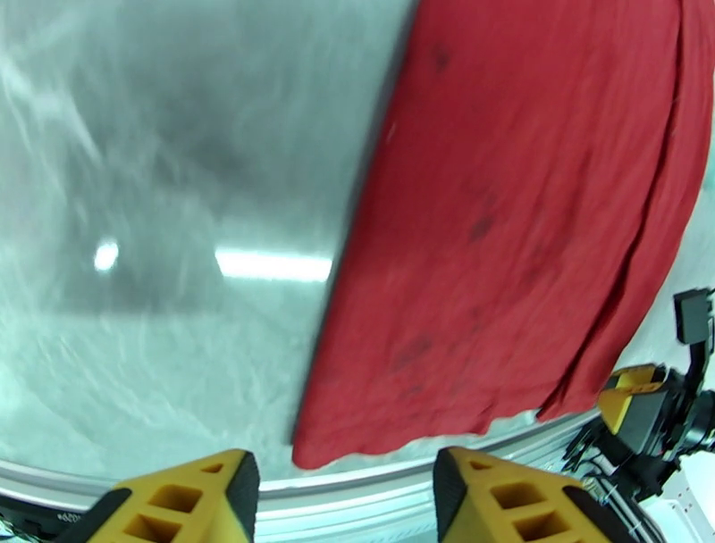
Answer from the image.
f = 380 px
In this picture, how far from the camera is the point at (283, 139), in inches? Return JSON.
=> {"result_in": 3.8}
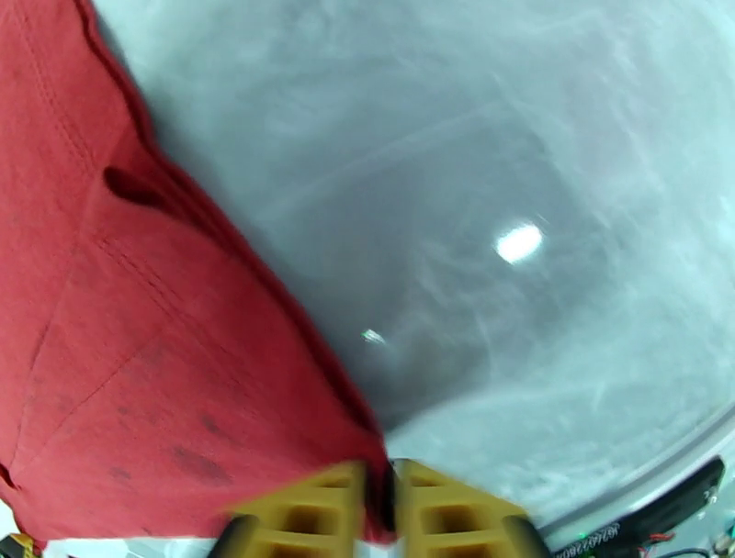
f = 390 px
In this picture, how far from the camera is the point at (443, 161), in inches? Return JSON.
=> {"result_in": 2.9}
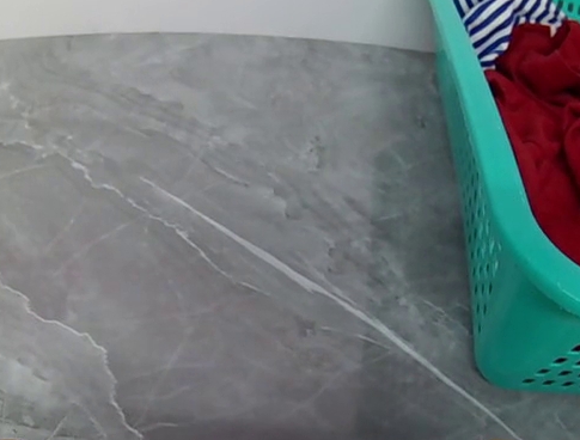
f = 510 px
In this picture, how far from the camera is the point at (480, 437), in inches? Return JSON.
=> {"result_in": 7.3}
